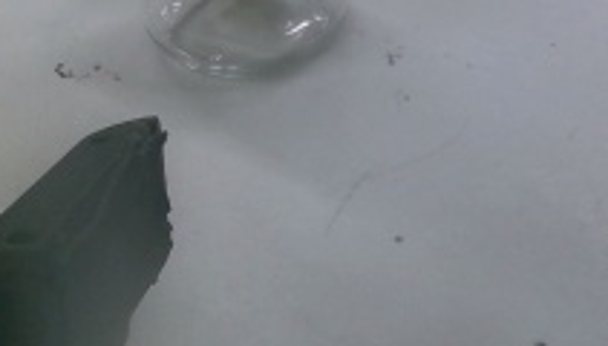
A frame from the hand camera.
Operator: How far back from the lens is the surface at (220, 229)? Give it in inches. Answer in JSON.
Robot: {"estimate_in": 7.4}
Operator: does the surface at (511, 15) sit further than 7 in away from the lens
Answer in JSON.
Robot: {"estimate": true}
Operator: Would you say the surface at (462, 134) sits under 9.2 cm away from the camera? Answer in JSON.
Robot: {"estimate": false}
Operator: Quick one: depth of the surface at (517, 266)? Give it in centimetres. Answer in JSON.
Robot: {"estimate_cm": 16.9}
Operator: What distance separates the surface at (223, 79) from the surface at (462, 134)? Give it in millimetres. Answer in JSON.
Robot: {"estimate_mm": 93}
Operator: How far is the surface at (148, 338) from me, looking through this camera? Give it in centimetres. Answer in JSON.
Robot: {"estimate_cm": 16.6}
